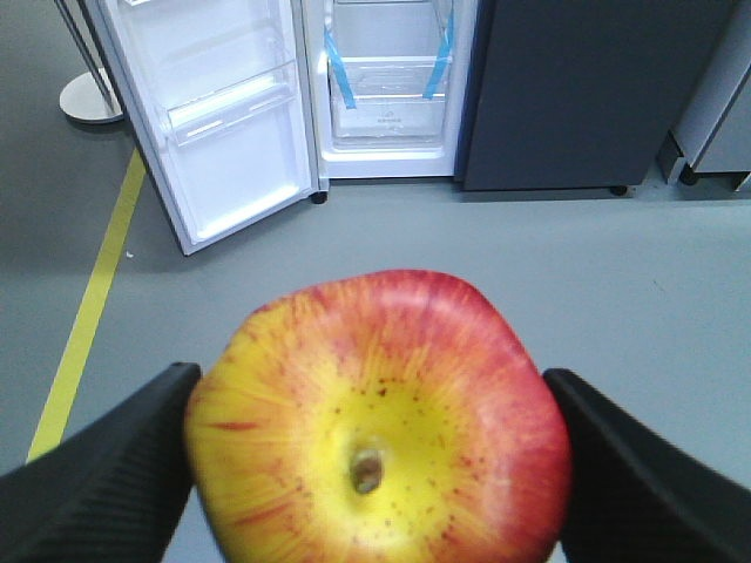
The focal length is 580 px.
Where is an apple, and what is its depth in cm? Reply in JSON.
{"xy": [373, 421], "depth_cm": 9.8}
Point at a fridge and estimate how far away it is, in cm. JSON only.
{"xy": [256, 100], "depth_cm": 116.4}
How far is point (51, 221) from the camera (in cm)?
152.7
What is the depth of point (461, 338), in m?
0.103
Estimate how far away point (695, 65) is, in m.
1.264
